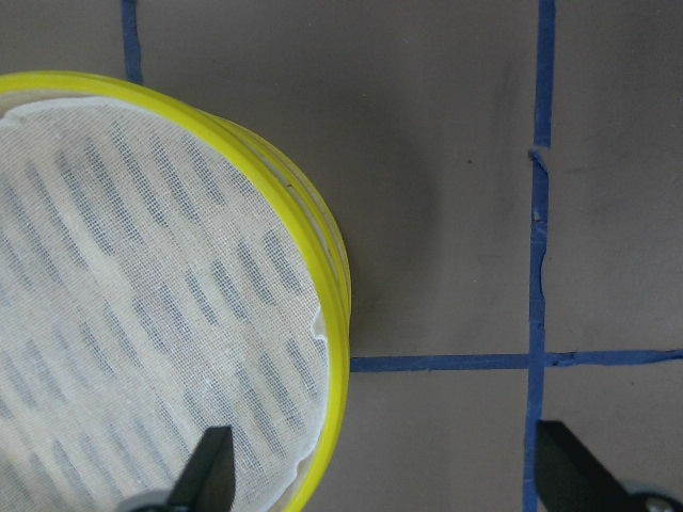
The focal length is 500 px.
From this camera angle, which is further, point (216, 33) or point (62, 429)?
point (216, 33)

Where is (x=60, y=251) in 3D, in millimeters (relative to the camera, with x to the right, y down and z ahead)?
(-125, -3, 218)

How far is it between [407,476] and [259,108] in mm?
256

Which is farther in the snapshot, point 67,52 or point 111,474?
point 67,52

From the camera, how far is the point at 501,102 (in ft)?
0.948

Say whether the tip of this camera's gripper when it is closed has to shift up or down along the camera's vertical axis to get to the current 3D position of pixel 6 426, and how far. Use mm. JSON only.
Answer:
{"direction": "down", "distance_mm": 21}

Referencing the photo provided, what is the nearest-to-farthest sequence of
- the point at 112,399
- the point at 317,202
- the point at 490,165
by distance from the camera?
the point at 112,399 < the point at 317,202 < the point at 490,165

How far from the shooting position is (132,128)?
0.660ft

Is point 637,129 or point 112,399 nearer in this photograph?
point 112,399

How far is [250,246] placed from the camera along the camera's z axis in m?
0.214

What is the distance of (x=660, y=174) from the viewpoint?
0.295 m

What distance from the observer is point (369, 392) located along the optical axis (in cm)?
32.3

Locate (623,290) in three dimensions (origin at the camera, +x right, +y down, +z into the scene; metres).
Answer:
(0.175, 0.021, 0.309)

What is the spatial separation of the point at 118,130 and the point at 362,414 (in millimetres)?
224

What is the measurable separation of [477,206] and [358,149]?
80 mm

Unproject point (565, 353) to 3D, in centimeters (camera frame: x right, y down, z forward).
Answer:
(14.2, 6.1, 31.7)

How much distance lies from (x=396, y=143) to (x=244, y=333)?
0.146 metres

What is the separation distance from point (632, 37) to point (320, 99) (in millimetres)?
182

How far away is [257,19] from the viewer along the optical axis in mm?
282

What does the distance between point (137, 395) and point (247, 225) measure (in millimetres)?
97

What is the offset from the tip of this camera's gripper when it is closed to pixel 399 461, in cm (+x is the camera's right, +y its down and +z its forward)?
(2.6, 7.9, 17.1)

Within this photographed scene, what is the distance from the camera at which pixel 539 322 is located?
313 mm

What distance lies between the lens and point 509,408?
324 millimetres

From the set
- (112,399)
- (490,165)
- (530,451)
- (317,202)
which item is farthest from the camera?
(530,451)

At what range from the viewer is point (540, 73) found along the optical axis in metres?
0.286

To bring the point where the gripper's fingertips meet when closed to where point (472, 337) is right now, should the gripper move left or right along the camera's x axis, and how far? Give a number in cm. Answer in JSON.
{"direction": "right", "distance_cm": 7.0}

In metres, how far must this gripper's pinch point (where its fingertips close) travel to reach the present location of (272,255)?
0.091
